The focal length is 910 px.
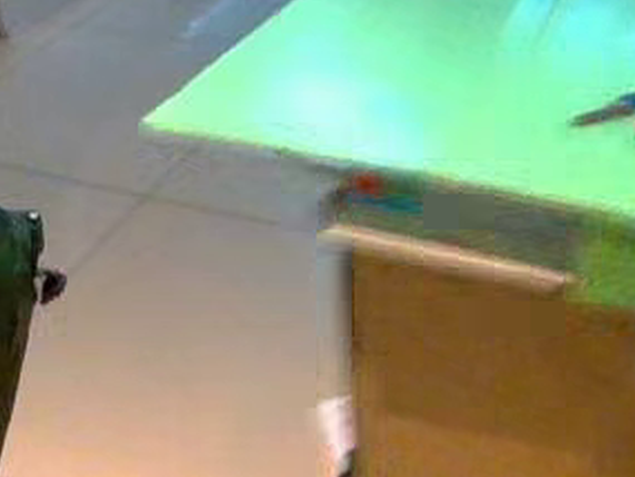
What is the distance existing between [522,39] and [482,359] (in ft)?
0.628

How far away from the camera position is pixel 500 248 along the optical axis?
433mm

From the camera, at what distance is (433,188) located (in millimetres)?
425

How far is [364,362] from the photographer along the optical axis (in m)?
0.573

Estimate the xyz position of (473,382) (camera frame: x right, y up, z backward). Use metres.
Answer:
(0.091, -0.083, -0.541)

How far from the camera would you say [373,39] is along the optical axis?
555mm

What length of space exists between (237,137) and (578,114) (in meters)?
0.173

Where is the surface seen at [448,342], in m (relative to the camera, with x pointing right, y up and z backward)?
(0.076, -0.059, -0.532)

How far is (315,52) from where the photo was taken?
540 mm

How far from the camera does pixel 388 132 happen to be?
0.454 metres

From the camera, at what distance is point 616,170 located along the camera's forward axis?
1.360ft

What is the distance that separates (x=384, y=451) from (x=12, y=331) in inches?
21.41

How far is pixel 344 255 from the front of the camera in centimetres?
52.9

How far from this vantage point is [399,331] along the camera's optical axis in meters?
0.542

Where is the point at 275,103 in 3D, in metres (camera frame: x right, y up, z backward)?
(-0.023, 0.073, -0.487)
